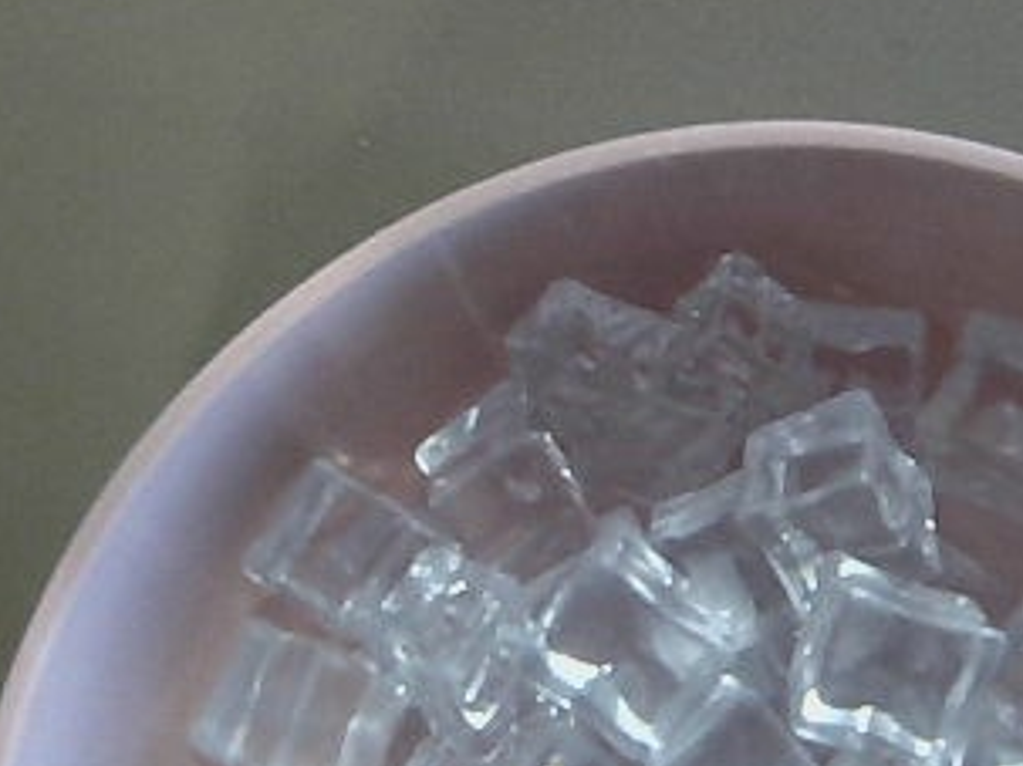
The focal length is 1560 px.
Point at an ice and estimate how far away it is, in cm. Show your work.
Position in the image: (298, 720)
Endpoints: (216, 687), (387, 751)
Span in pixels = √((387 − 216)² + (751 − 687)²) = 183 px
Real span ≈ 2.8 cm
Depth = focal length × real span ÷ span in pixels = 1560 × 2.8 ÷ 183 = 23.9 cm
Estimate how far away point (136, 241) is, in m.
0.296
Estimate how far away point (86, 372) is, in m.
0.293
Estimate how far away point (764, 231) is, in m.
0.232
